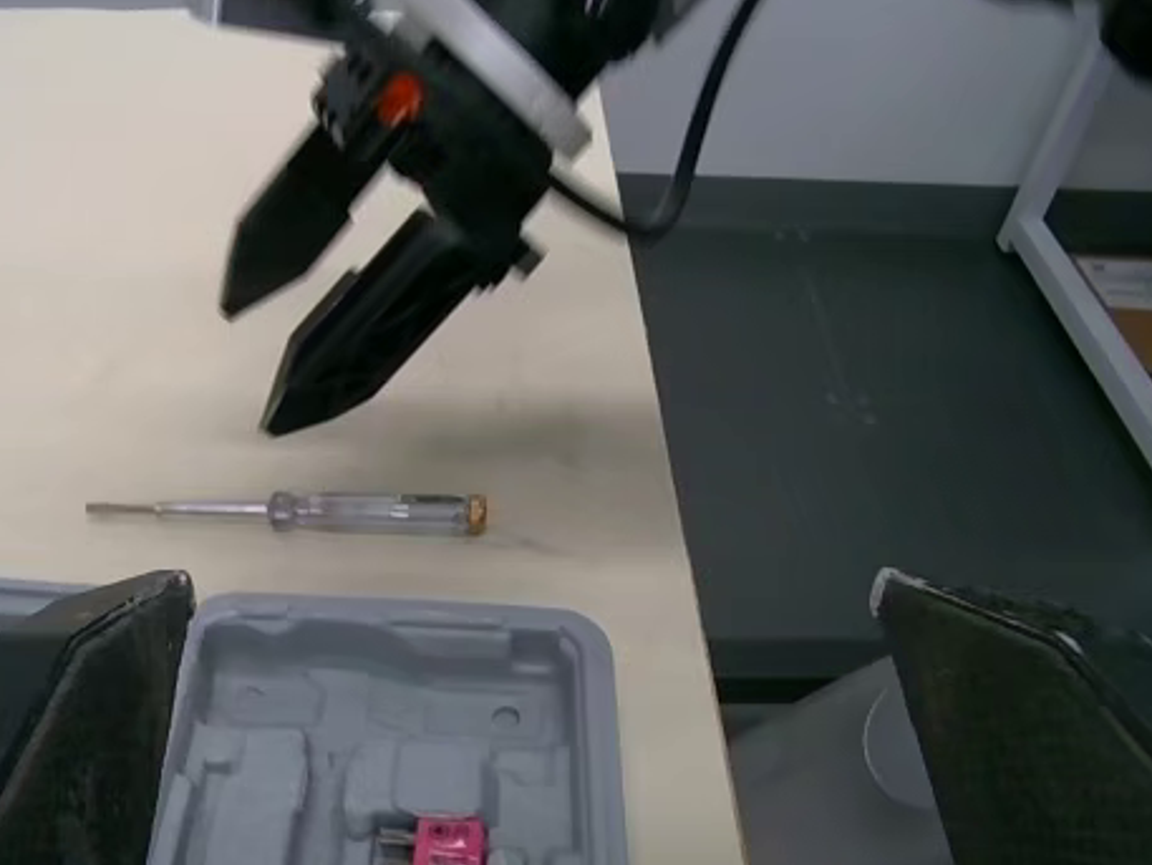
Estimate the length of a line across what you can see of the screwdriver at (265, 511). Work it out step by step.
Real size ≈ 13.1 cm
Opposite edges: (86, 507), (485, 516)
Apparent size = √((485 − 86)² + (516 − 507)²) = 399 px
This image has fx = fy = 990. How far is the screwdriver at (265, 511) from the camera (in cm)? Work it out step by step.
Depth = focal length × real size ÷ apparent size = 990 × 13.1 ÷ 399 = 32.5 cm
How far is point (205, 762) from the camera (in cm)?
25.1
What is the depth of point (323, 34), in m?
0.227
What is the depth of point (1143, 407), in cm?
131.6
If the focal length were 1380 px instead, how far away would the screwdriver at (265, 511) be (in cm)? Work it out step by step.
Depth = focal length × real size ÷ apparent size = 1380 × 13.1 ÷ 399 = 45.3 cm
